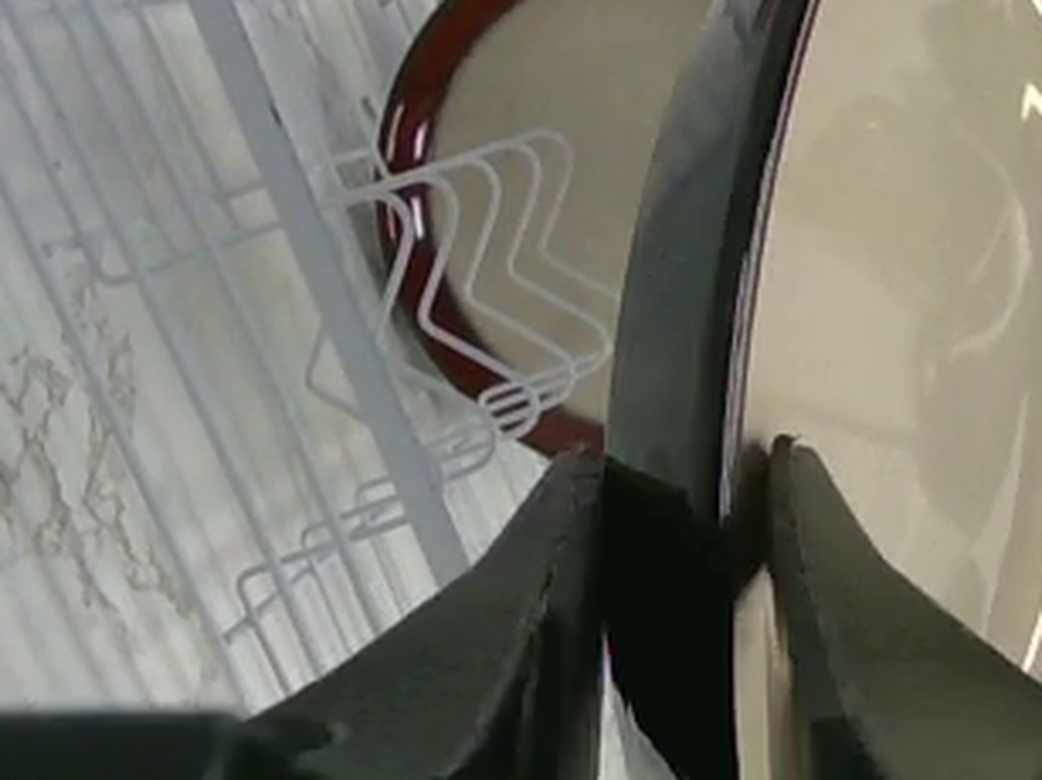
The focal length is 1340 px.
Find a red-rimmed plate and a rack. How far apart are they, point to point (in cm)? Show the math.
Red-rimmed plate: pixel (568, 39), depth ≈ 45.7 cm
Rack: pixel (171, 72), depth ≈ 42.6 cm
Difference in the image plane ≈ 12.6 cm
Depth difference = 45.7 - 42.6 = 3.1 cm
Total distance = √(difference in the image plane² + depth difference²) = √(12.6² + 3.1²) = 13.0 cm
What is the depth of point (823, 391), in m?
0.18
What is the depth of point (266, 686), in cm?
38.9
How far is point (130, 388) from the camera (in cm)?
37.5
